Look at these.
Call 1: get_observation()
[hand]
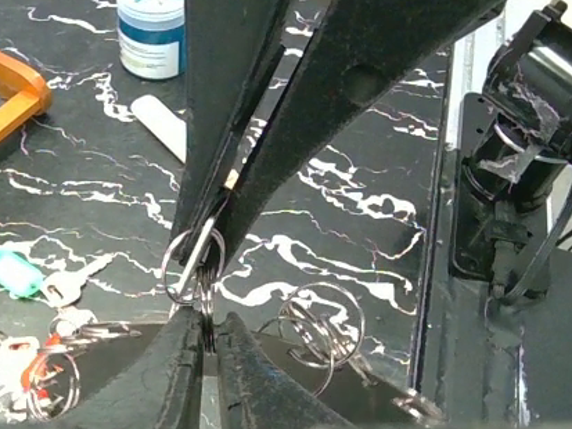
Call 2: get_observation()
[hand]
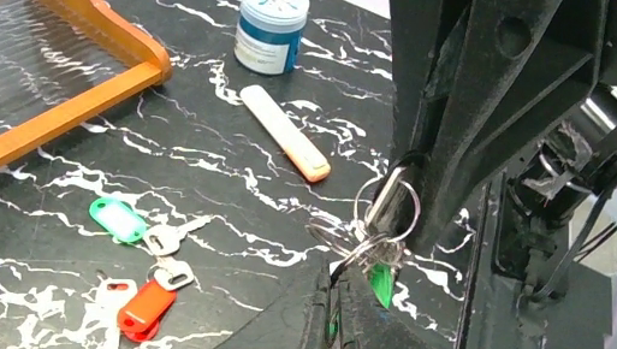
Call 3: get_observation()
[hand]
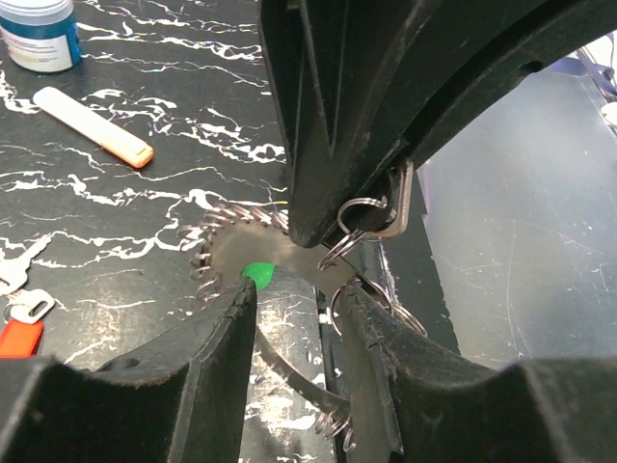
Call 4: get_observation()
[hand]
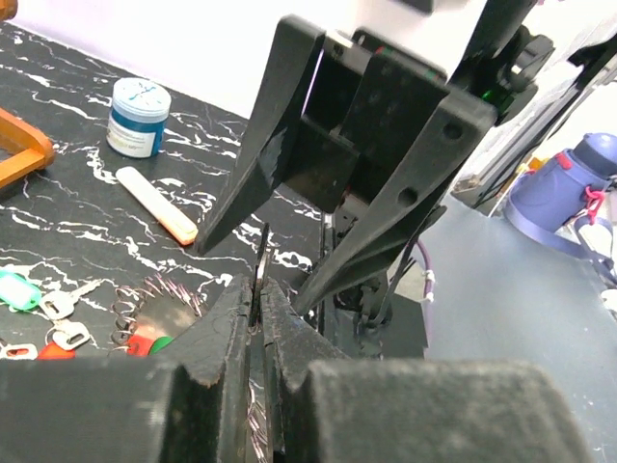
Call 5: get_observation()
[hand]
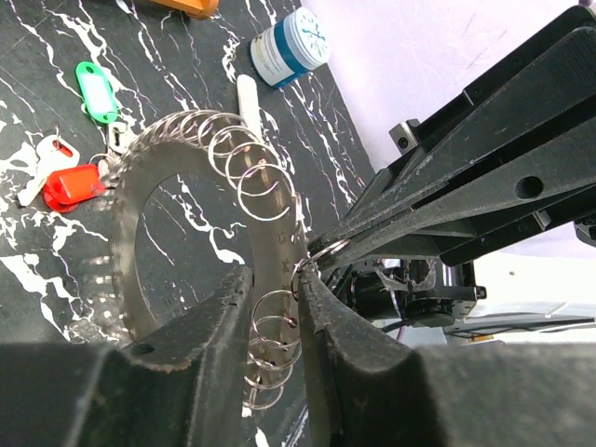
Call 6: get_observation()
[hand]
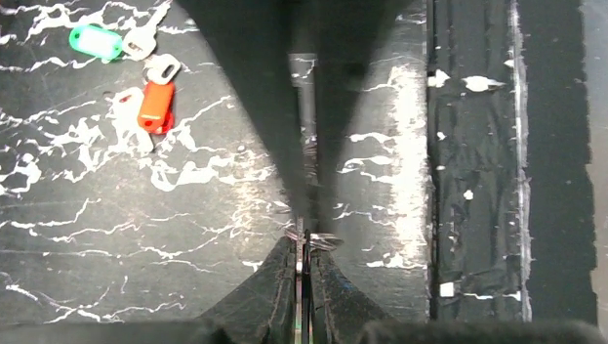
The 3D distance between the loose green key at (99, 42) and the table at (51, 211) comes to 5.6 inches.
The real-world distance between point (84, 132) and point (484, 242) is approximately 12.9 inches.
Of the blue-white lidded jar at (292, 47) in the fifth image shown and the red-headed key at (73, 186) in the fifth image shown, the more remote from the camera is the blue-white lidded jar.
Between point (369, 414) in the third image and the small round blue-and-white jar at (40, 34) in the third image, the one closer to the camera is point (369, 414) in the third image.
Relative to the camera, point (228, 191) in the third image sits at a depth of 15.3 inches.
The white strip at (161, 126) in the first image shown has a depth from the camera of 18.8 inches.
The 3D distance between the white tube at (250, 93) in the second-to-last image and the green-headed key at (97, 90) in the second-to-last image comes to 6.9 inches.
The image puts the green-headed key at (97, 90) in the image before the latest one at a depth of 11.3 inches.
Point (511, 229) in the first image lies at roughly 18.1 inches from the camera.
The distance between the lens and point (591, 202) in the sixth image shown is 12.5 inches.
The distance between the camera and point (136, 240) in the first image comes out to 16.5 inches.
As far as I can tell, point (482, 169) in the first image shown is 18.5 inches from the camera.
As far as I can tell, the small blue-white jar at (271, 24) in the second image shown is 19.5 inches from the camera.
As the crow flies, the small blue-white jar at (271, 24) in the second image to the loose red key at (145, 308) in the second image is 11.2 inches.
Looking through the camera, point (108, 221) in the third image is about 13.3 inches away.
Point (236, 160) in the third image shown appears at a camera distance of 16.1 inches.
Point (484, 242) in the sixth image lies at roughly 12.5 inches from the camera.
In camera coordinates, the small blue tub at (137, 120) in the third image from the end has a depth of 17.6 inches.
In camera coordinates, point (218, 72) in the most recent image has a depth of 13.6 inches.
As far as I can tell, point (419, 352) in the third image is 3.2 inches from the camera.
